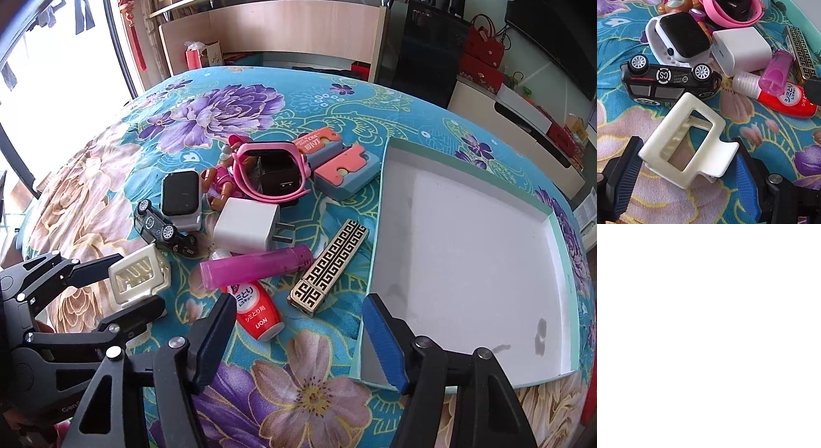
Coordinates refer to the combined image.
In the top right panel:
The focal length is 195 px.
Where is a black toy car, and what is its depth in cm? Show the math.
Pixel: (669, 85)
Edges: (621, 75), (718, 89)
Size in pixels = √((718 − 621)² + (89 − 75)²) = 98 px
Real size ≈ 6.7 cm
Depth = focal length × real size ÷ size in pixels = 195 × 6.7 ÷ 98 = 13.3 cm
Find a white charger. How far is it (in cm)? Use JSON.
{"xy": [740, 51], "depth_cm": 15.3}
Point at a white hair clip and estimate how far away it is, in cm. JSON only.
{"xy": [685, 142], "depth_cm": 13.5}
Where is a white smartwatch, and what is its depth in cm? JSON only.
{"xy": [680, 40], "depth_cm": 13.1}
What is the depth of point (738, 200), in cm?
11.4
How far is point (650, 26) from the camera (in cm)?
15.6
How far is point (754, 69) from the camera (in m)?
0.16
